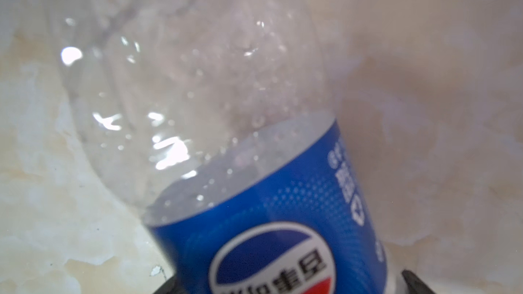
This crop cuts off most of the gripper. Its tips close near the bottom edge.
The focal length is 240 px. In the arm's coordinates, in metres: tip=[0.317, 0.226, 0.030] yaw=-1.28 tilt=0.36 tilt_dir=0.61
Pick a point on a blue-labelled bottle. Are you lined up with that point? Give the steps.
Blue-labelled bottle: pixel (189, 56)
Going straight down, the gripper lands at: (292, 256)
Gap right in the image: about -0.043 m
Gap up in the image: about 0.084 m
Image right, in the arm's axes = (cos(yaw), sin(yaw)) = (cos(-1.28), sin(-1.28)) = (0.287, -0.958)
Image up, in the arm's axes = (-sin(yaw), cos(yaw)) = (0.958, 0.287)
Move = gap right * image right + gap up * image up = -0.043 * (0.287, -0.958) + 0.084 * (0.958, 0.287) = (0.068, 0.065) m
Goal = tip + move = (0.317, 0.226) + (0.068, 0.065) = (0.385, 0.291) m
Length of the move = sqrt(0.068^2 + 0.065^2) = 0.094 m
Lined up (within 0.02 m)? 0.094 >= 0.02, so no
